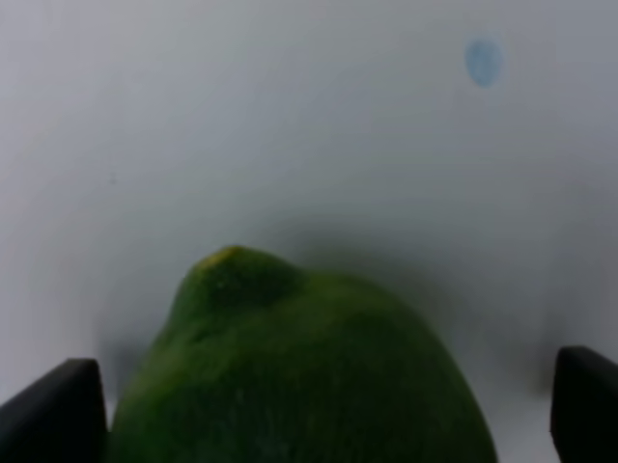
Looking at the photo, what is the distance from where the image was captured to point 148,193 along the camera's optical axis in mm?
124

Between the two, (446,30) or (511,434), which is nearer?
(446,30)

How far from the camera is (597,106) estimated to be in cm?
12.3

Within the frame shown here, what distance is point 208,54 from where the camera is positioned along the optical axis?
0.381 feet

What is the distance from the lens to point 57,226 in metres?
0.12

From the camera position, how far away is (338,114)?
0.12 m

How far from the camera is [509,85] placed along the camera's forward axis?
0.12 meters

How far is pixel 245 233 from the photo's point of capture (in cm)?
12.7

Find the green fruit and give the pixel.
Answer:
(291, 367)

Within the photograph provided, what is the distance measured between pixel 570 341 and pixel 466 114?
0.06 metres

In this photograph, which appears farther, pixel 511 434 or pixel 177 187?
pixel 511 434

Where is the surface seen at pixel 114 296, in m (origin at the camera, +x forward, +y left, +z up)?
(0.130, 0.043, -0.014)

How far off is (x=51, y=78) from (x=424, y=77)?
74 millimetres

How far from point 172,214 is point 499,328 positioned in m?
0.08

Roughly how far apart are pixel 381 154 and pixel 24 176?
74mm

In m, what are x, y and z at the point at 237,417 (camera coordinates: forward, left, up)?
(0.082, 0.010, -0.026)

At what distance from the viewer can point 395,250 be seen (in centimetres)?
13.0
